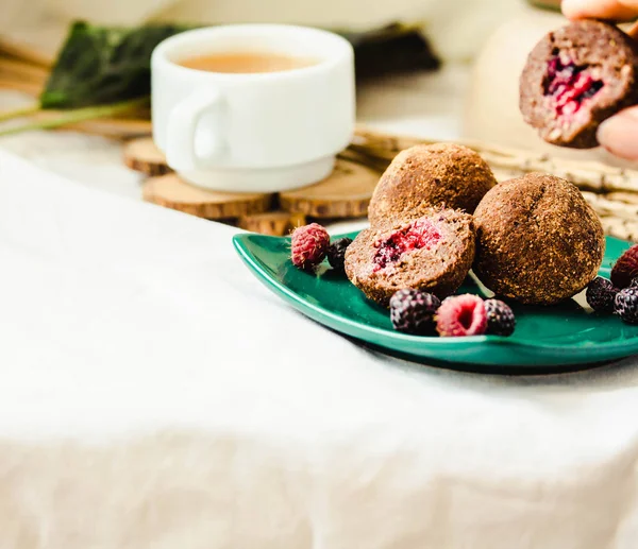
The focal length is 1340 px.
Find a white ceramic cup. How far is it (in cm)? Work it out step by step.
Location: (253, 107)
Edges: (153, 114), (353, 101)
Apparent size = sqrt((353 - 153)^2 + (114 - 101)^2) = 200 px
Actual size: about 8.5 cm
Distance = focal length * actual size / apparent size = 1340 * 8.5 / 200 = 57.0 cm
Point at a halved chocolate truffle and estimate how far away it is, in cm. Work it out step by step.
Location: (413, 255)
Edges: (346, 272), (474, 239)
Apparent size = sqrt((474 - 346)^2 + (272 - 239)^2) = 132 px
Actual size: about 4.5 cm
Distance = focal length * actual size / apparent size = 1340 * 4.5 / 132 = 45.7 cm
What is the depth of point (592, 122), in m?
0.47
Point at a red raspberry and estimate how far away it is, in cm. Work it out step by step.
Location: (462, 316)
Edges: (436, 321), (486, 312)
Apparent size = sqrt((486 - 436)^2 + (321 - 312)^2) = 51 px
Actual size: about 1.6 cm
Distance = focal length * actual size / apparent size = 1340 * 1.6 / 51 = 42.0 cm
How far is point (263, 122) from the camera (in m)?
0.56
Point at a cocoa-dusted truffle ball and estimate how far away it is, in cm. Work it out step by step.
Location: (537, 240)
Edges: (485, 195), (588, 282)
Apparent size = sqrt((588 - 485)^2 + (282 - 195)^2) = 135 px
Actual size: about 4.6 cm
Distance = focal length * actual size / apparent size = 1340 * 4.6 / 135 = 45.7 cm
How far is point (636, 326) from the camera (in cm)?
44.4
